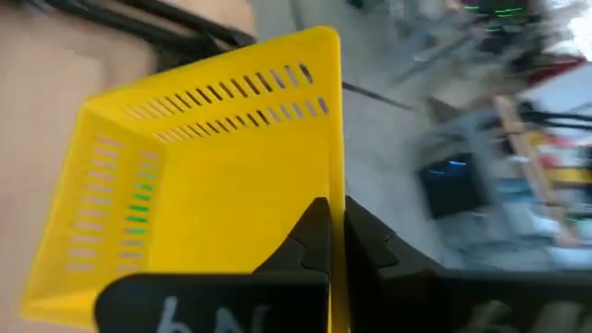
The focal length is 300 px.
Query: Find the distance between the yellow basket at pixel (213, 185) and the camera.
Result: around 198 millimeters
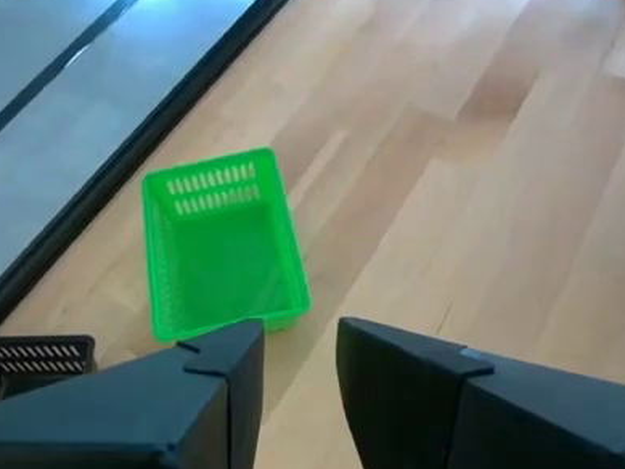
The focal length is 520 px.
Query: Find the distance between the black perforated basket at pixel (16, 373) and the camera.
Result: around 373 millimeters
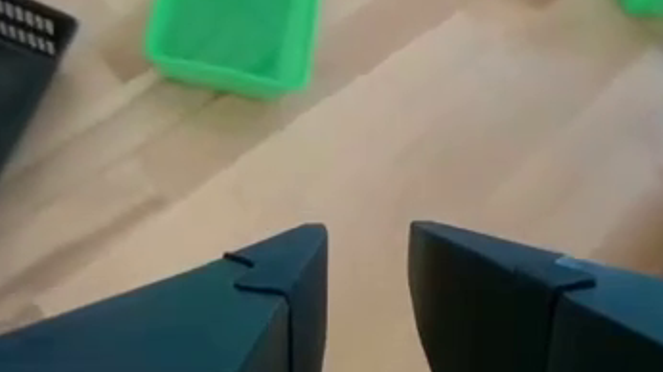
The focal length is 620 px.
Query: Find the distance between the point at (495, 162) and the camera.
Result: around 521 millimeters
